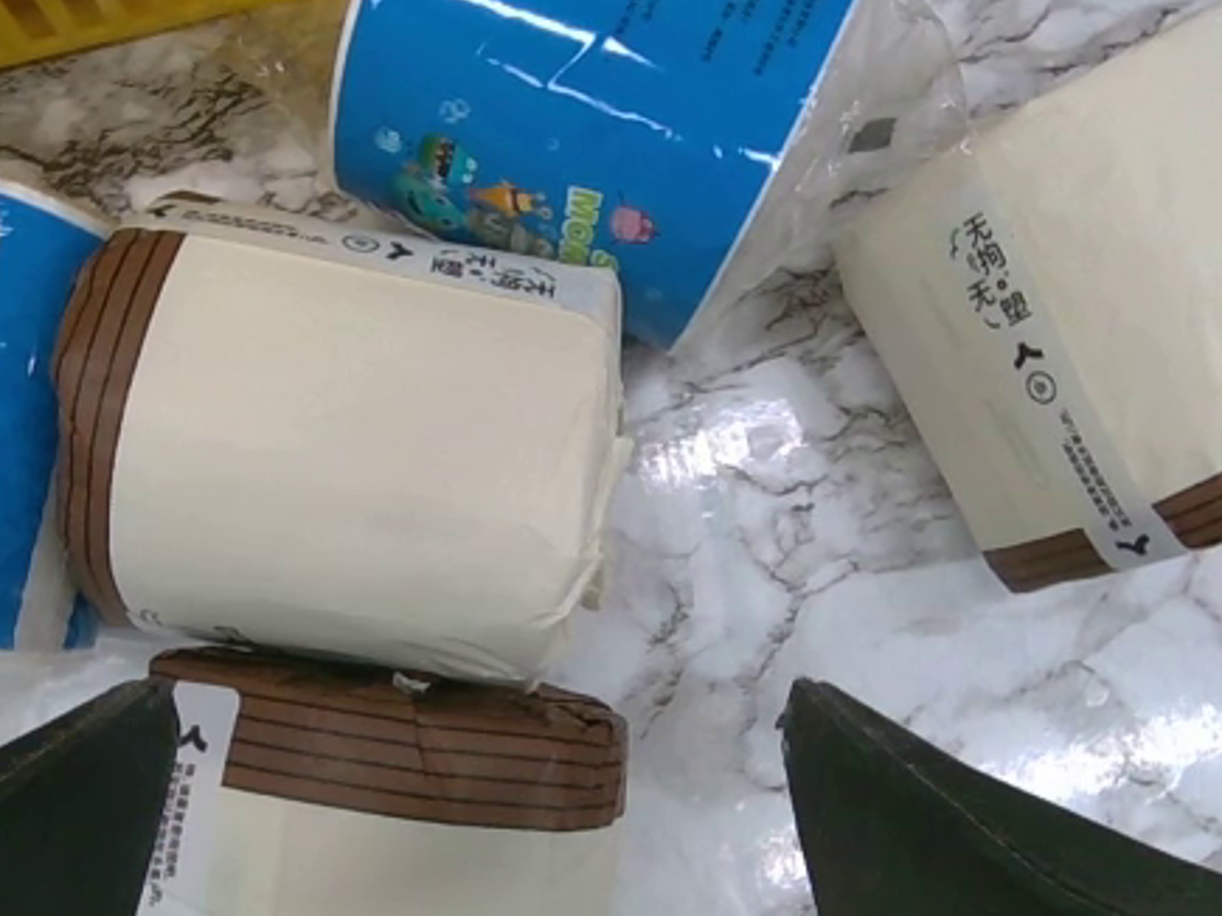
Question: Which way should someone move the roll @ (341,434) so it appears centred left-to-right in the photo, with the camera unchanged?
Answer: right

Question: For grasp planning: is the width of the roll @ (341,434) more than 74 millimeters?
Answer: yes

